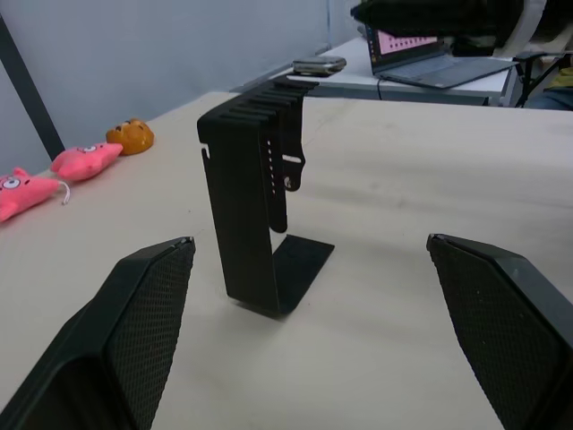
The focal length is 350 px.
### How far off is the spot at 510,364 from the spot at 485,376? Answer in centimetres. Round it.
1 centimetre

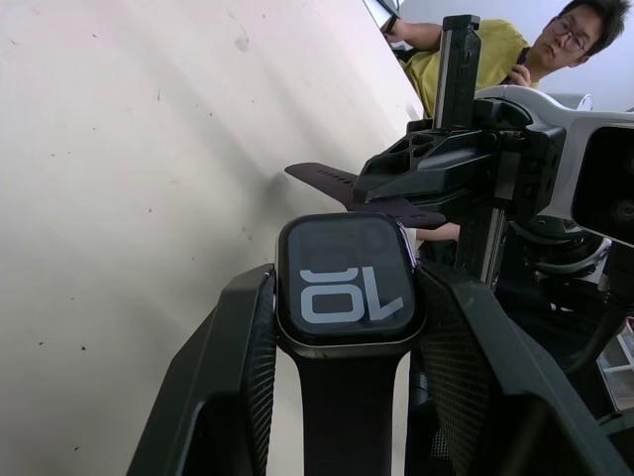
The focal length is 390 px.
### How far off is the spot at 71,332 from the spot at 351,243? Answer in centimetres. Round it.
8 centimetres

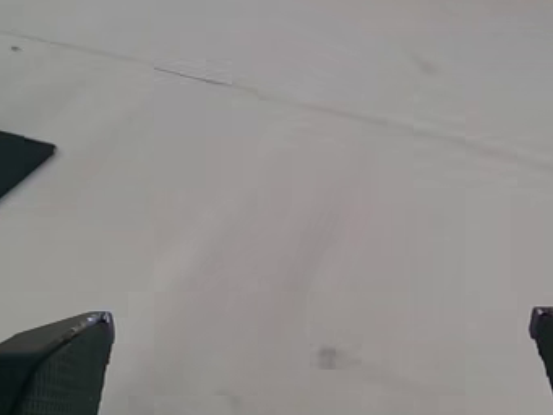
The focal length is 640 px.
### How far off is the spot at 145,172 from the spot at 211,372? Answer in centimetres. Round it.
10 centimetres

